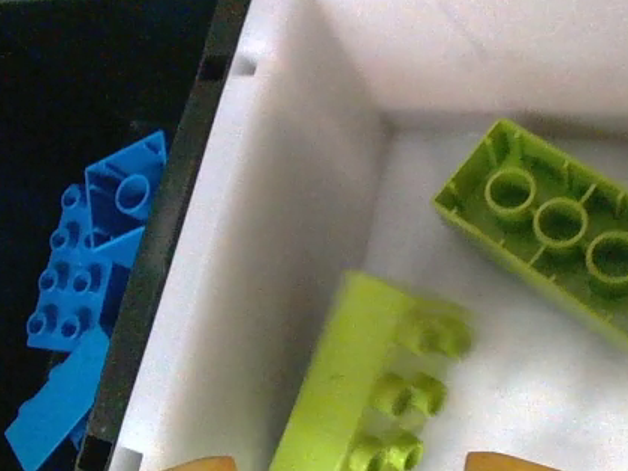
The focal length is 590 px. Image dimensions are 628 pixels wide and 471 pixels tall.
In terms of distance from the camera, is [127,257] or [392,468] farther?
[127,257]

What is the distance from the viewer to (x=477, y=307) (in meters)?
0.169

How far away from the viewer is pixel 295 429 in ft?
0.421

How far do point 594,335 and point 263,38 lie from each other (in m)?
0.115

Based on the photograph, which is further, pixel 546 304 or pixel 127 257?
pixel 127 257

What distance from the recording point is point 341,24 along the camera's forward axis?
0.484 ft

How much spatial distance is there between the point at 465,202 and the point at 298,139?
0.052 metres

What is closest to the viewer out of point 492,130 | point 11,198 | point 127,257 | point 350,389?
point 350,389

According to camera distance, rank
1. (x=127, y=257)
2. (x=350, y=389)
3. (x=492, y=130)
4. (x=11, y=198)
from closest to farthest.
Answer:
(x=350, y=389), (x=492, y=130), (x=127, y=257), (x=11, y=198)

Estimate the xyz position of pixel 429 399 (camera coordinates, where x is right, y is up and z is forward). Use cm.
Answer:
(2.8, -4.0, 13.8)

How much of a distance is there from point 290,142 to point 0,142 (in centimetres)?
12.1

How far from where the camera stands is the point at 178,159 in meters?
0.136

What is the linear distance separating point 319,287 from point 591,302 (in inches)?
2.83

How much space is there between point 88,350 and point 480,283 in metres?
0.123

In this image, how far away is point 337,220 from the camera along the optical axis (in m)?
0.170

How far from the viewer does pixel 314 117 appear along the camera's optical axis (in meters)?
0.151

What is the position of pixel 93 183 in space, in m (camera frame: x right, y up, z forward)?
(-0.073, 0.017, 0.197)

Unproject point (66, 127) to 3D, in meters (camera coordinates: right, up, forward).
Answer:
(-0.093, 0.040, 0.226)

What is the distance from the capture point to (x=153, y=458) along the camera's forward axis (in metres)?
0.112

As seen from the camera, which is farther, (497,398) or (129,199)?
(129,199)

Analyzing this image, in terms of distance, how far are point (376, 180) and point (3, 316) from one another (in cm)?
14.1

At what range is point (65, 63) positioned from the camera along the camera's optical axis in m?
0.207

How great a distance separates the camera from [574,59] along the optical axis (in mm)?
138
